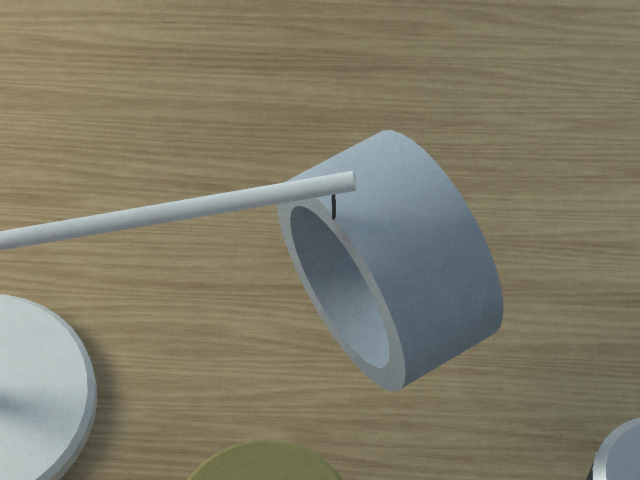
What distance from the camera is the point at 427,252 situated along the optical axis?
1.715 ft

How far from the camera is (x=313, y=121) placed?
2.465 feet

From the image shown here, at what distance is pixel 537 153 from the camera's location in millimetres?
738

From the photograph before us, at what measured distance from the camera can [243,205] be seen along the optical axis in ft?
1.67

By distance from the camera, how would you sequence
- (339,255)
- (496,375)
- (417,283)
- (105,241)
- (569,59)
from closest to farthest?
(417,283), (339,255), (496,375), (105,241), (569,59)

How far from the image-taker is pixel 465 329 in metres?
0.54

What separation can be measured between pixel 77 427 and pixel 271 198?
194mm

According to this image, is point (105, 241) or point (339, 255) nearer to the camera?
point (339, 255)

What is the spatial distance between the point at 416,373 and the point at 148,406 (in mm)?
170

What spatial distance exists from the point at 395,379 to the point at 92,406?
0.17 meters

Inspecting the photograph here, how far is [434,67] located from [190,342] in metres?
0.22

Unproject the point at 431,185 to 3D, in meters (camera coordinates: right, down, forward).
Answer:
(0.044, -0.021, 0.530)

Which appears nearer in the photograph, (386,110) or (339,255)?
(339,255)

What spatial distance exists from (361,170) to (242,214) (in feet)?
0.62

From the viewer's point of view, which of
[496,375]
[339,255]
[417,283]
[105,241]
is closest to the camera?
[417,283]

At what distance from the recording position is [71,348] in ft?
2.17

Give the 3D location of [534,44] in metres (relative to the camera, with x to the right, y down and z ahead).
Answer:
(0.123, -0.112, 0.779)

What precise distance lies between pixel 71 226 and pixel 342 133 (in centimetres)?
25.5

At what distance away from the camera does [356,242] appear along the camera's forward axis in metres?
0.52

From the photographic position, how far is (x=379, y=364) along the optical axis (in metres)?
0.57

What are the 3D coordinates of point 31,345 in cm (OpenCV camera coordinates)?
(-14.1, 5.2, 66.2)

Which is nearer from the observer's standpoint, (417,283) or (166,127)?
(417,283)

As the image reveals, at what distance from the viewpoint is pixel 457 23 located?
2.587ft
